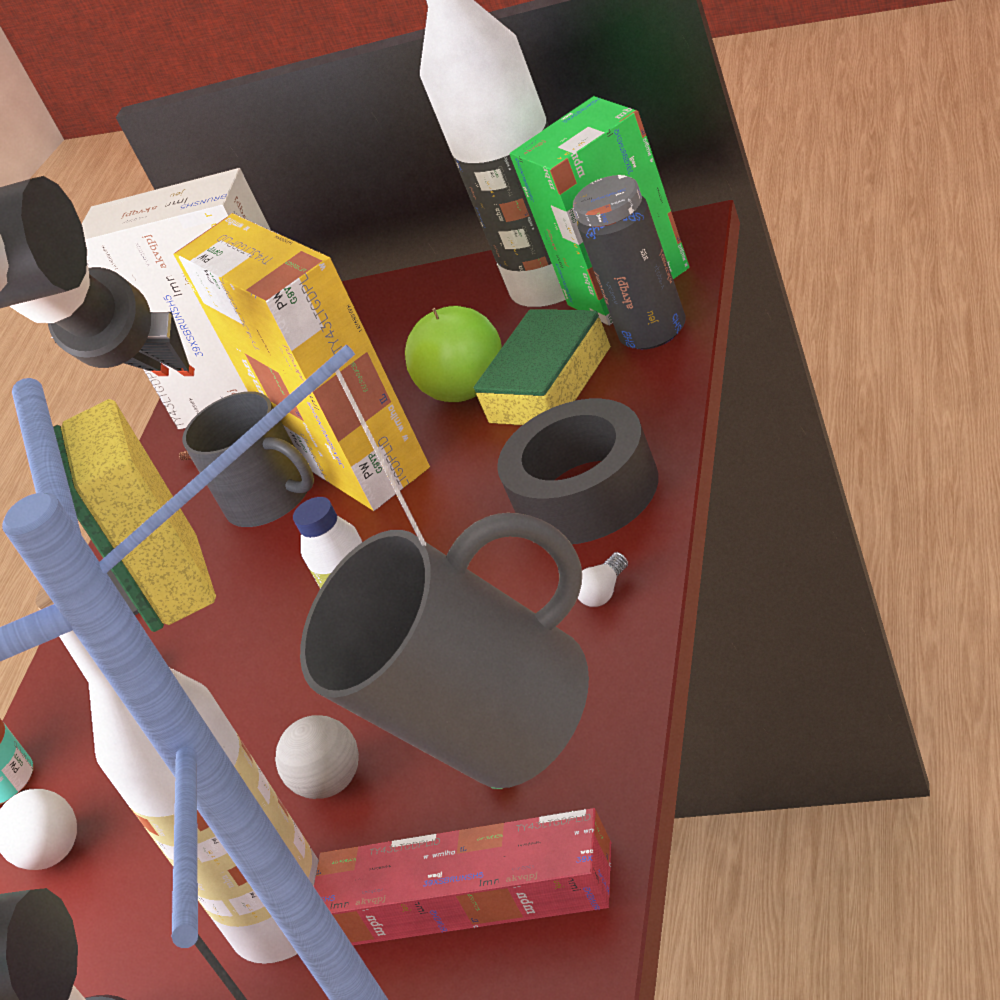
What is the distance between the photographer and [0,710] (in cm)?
300.4

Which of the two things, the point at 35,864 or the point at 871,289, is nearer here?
the point at 35,864

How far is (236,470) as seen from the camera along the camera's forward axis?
4.721 ft

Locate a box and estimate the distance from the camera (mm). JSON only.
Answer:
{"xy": [288, 338], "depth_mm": 1329}

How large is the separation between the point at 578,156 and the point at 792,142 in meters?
2.21

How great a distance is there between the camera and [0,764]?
129.6cm

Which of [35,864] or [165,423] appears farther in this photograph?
[165,423]

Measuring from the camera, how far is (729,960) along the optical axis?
2123 millimetres

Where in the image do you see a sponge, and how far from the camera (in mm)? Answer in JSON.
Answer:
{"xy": [542, 364], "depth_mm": 1441}

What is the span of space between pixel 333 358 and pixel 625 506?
677 millimetres

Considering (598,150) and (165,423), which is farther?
(165,423)

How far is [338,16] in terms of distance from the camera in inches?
169.43

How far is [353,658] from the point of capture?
0.75 metres

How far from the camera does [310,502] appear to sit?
4.219 feet

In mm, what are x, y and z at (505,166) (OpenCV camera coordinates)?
(5, -286, 1494)

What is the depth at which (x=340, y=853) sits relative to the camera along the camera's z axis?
3.638 feet

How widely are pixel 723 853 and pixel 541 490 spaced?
1.09 m

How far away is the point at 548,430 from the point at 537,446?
15mm

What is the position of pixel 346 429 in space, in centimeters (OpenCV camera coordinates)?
(-12.3, -5.6, 139.1)
